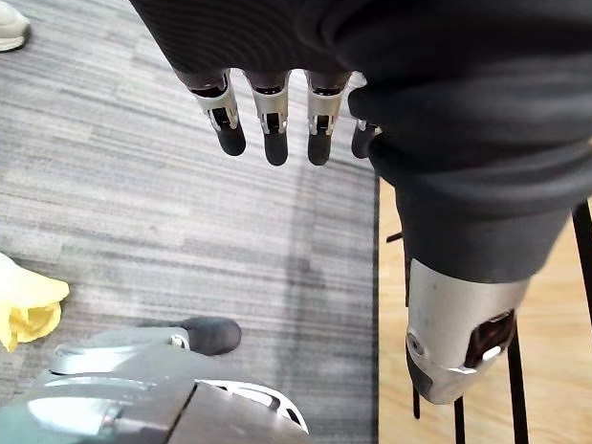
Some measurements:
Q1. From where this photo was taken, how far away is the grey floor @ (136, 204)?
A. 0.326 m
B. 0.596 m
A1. B

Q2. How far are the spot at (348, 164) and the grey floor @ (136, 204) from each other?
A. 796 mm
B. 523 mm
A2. B

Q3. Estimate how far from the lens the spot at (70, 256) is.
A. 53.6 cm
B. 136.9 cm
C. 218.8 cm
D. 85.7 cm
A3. A

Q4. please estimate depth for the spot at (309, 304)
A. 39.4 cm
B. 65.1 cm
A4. B

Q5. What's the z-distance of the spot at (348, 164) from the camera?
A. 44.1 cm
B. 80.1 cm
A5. B

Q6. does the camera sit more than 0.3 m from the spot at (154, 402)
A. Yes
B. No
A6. B

